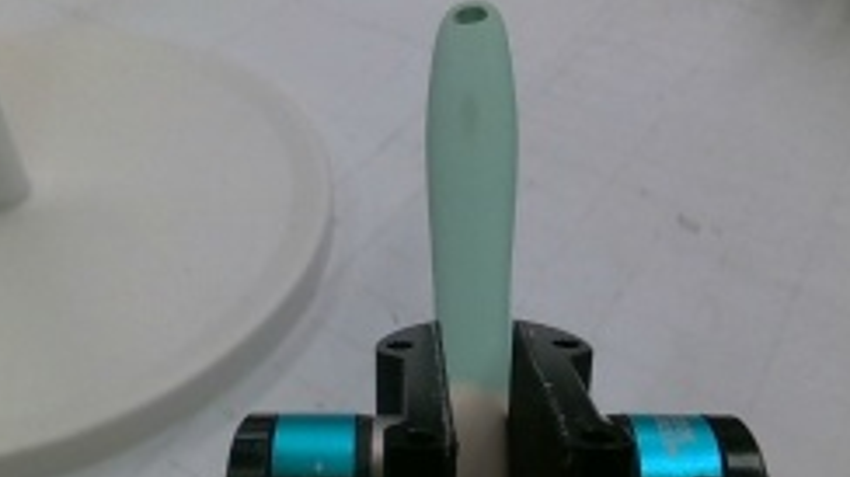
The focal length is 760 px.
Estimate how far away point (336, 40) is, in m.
0.339
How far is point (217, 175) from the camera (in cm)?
25.0
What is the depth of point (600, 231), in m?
0.259
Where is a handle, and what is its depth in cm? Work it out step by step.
Location: (468, 179)
Edges: (430, 201), (513, 201)
Size in the image = 513 − 430 = 83 px
Actual size ≈ 1.3 cm
Depth = focal length × actual size ÷ size in the image = 760 × 1.3 ÷ 83 = 11.9 cm
